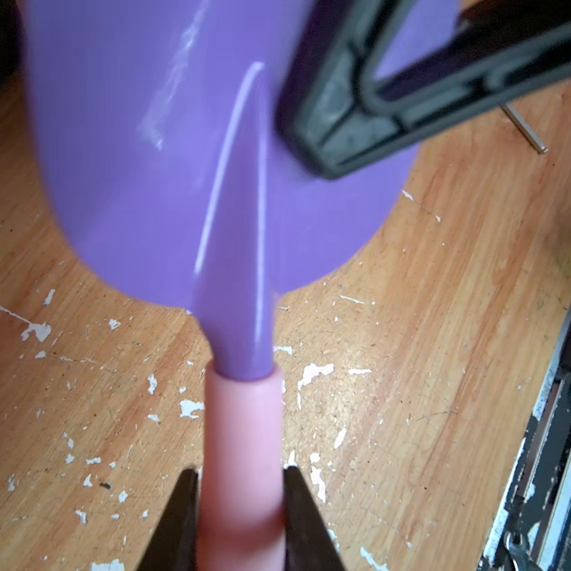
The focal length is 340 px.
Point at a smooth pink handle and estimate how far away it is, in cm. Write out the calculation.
Location: (240, 549)
Endpoints: (201, 484), (282, 486)
Apparent span = sqrt((282 - 201)^2 + (486 - 484)^2) = 81 px
Actual span ≈ 1.8 cm
Depth = focal length * actual span / apparent span = 340 * 1.8 / 81 = 7.6 cm
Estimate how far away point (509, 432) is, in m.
0.277
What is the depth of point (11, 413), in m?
0.202
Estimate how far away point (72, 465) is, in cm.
20.4
